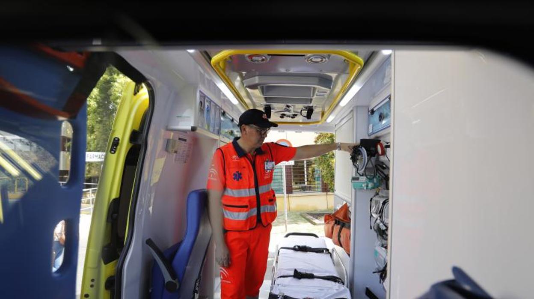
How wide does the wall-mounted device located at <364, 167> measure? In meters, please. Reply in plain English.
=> Roughly 0.24 m.
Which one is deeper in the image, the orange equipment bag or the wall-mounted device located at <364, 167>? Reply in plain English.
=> The orange equipment bag is farther.
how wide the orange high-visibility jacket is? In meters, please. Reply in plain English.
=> Just about 0.56 m.
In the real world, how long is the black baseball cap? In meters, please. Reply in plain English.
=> Estimated 0.25 m.
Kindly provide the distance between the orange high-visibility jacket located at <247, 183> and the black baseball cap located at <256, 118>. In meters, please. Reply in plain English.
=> Best guess: 0.41 m.
